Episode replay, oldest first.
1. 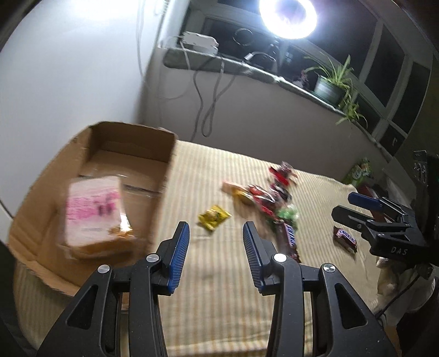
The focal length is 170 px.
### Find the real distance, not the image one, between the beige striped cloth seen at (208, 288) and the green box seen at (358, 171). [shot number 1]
1.055 metres

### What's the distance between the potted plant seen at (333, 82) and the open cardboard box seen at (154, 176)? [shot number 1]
0.813 metres

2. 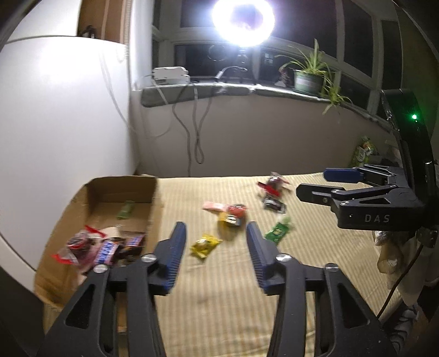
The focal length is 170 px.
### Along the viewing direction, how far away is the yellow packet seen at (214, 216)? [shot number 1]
0.236 metres

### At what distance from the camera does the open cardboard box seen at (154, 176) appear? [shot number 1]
0.264 metres

